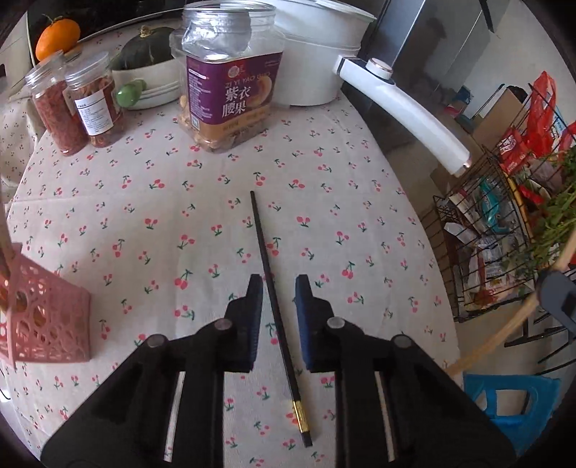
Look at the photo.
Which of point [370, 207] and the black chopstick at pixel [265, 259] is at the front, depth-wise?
black chopstick at pixel [265, 259]
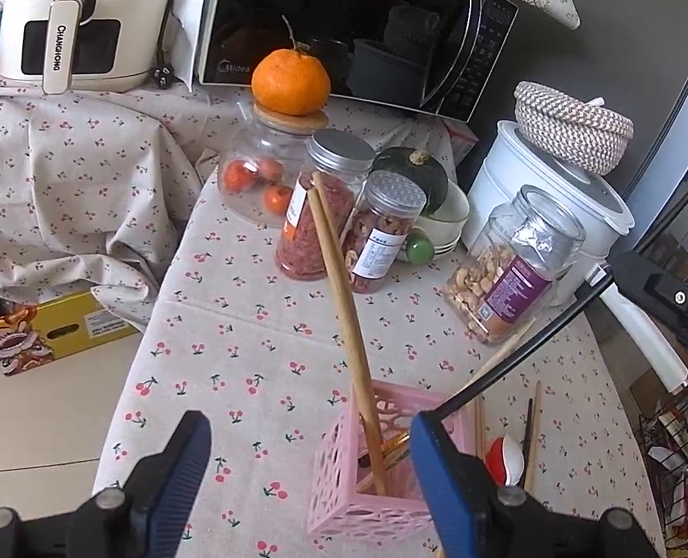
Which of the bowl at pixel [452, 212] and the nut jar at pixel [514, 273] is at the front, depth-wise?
nut jar
